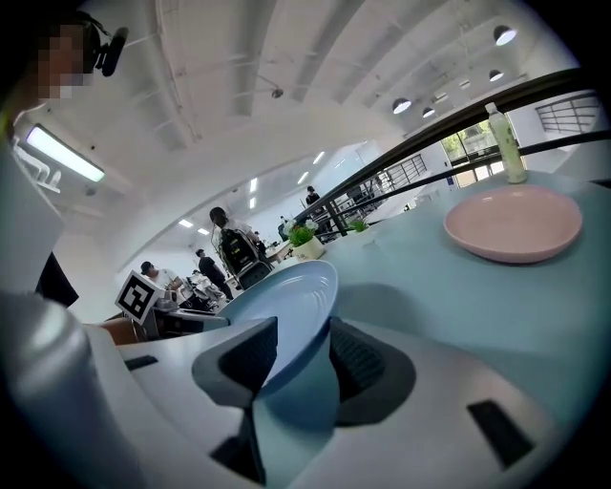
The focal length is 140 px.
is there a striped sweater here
No.

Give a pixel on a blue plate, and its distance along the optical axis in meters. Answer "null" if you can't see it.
column 281, row 309, 0.191 m

